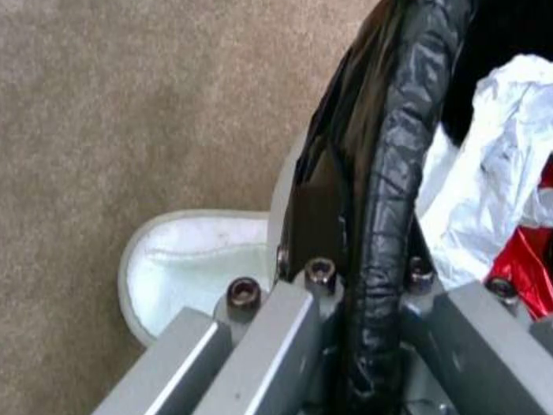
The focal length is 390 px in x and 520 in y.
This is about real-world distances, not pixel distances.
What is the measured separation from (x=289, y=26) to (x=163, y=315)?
32.9 cm

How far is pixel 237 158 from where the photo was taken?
0.444 m

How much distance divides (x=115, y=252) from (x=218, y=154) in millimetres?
130

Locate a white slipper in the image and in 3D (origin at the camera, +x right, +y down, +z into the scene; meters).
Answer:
(183,263), at (-0.083, 0.037, 0.358)

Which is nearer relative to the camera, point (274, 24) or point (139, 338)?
point (139, 338)

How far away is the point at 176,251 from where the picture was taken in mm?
358

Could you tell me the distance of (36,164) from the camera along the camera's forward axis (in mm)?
363

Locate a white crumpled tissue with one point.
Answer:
[513, 131]

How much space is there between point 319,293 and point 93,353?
31.3cm

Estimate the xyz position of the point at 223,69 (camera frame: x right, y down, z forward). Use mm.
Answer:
(-63, -126, 463)

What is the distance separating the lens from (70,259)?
0.357 m

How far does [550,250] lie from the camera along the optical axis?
0.655 ft

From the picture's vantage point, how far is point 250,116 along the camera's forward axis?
0.463m

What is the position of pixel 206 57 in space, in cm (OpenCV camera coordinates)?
(-8.3, -13.4, 45.8)

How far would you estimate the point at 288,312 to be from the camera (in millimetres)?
83

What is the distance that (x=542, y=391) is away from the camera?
2.44 inches

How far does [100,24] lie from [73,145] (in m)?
0.109

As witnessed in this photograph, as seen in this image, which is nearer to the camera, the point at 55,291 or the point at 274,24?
the point at 55,291

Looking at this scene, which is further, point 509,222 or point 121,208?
point 121,208
